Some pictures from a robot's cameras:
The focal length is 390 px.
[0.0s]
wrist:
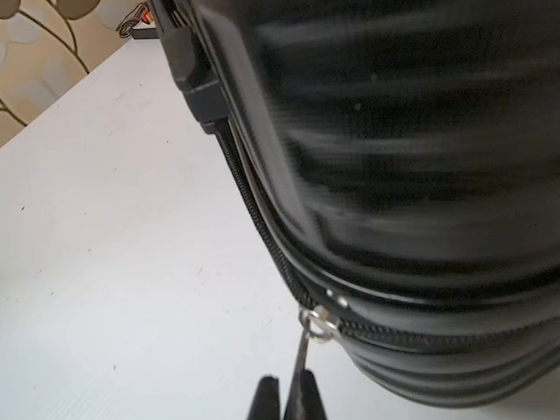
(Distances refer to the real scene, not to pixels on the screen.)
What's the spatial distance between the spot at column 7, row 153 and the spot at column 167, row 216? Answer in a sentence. A string stretched from the spot at column 7, row 153 to the spot at column 167, row 216 would measure 38.6 centimeters.
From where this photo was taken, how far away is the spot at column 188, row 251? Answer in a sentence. In this image, the depth of the spot at column 188, row 251 is roughly 31.9 centimeters.
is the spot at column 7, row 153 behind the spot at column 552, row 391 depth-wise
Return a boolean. True
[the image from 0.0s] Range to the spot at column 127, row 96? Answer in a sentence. By my estimate, the spot at column 127, row 96 is 53.5 centimeters from the camera.
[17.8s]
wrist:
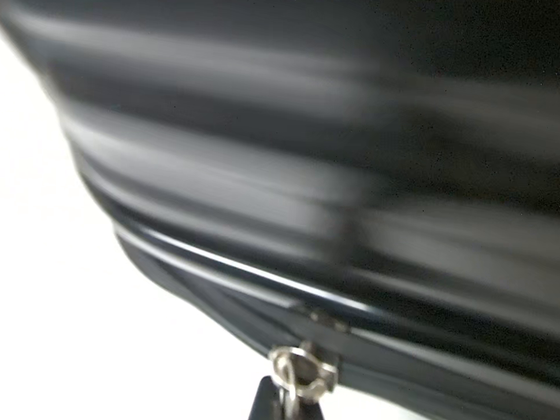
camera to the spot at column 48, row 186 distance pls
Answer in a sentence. The spot at column 48, row 186 is at a depth of 26.2 centimeters.
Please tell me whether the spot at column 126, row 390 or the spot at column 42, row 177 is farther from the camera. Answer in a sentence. Of the spot at column 126, row 390 and the spot at column 42, row 177, the one with the larger depth is the spot at column 42, row 177.
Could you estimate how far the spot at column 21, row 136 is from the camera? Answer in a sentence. The depth of the spot at column 21, row 136 is 29.1 centimeters.
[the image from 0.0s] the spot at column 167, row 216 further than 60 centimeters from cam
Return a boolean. False
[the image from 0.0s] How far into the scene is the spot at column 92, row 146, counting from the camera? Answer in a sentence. Looking through the camera, the spot at column 92, row 146 is about 48.8 centimeters away.
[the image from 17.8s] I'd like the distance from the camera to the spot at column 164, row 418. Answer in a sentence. In camera coordinates, the spot at column 164, row 418 has a depth of 18.2 centimeters.
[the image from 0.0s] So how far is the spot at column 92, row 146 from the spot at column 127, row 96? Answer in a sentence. A straight line from the spot at column 92, row 146 to the spot at column 127, row 96 would be 9.1 centimeters long.
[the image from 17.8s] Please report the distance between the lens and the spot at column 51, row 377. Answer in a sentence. The distance between the lens and the spot at column 51, row 377 is 20.0 centimeters.
